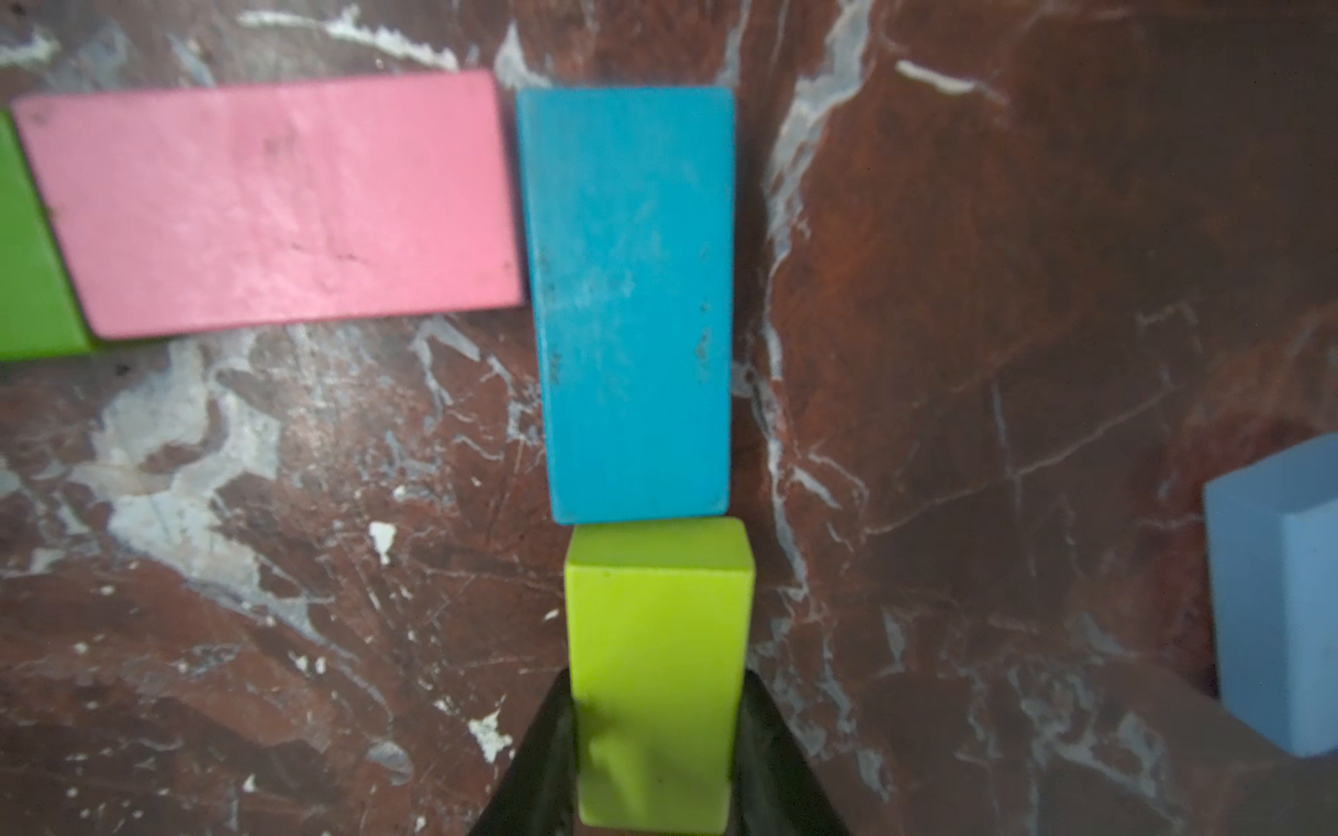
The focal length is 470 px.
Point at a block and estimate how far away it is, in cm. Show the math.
Pixel: (624, 155)
Endpoints: (533, 307), (732, 303)
Apparent span = sqrt((732 - 533)^2 + (307 - 303)^2) = 199 px
Actual span: about 2.9 cm
Distance from the camera = focal length * actual span / apparent span = 470 * 2.9 / 199 = 6.8 cm
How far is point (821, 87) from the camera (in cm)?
7.7
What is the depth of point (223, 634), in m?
0.096
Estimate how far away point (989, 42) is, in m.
0.077
